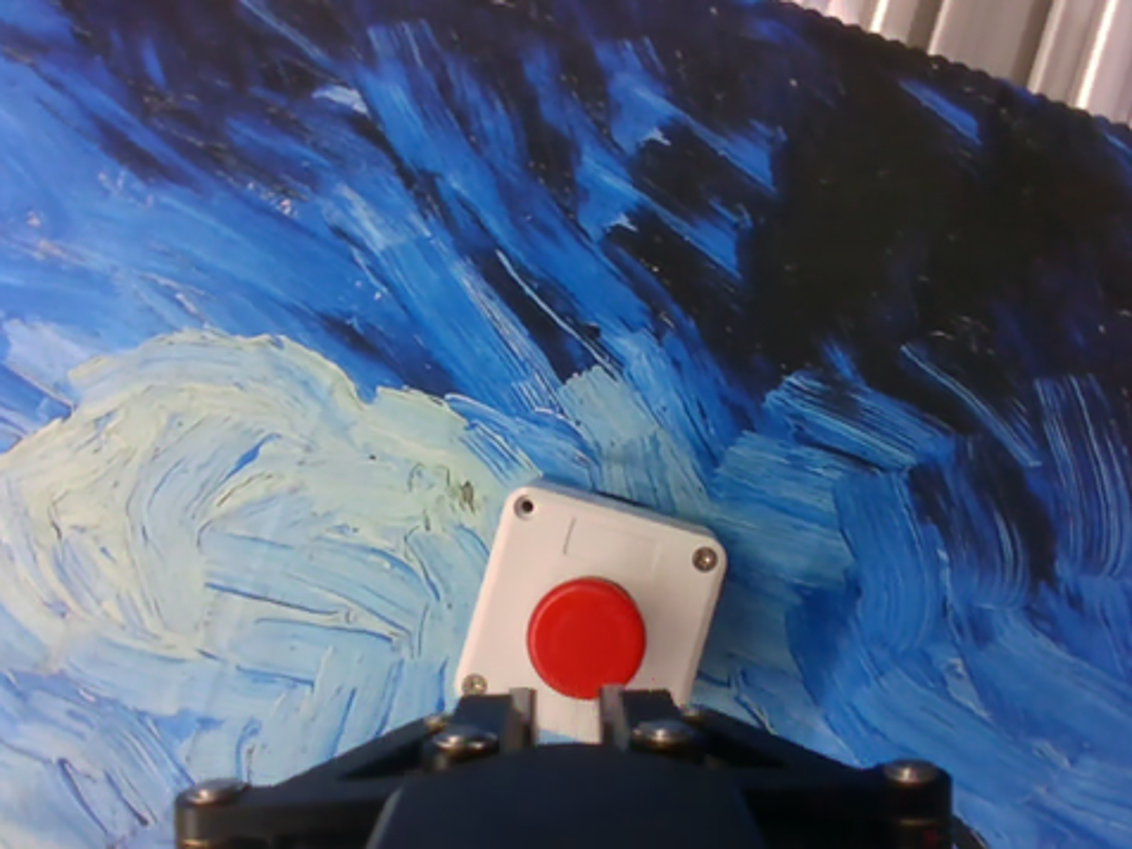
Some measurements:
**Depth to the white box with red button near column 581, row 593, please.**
Measured from the camera, the white box with red button near column 581, row 593 is 30.4 cm away.

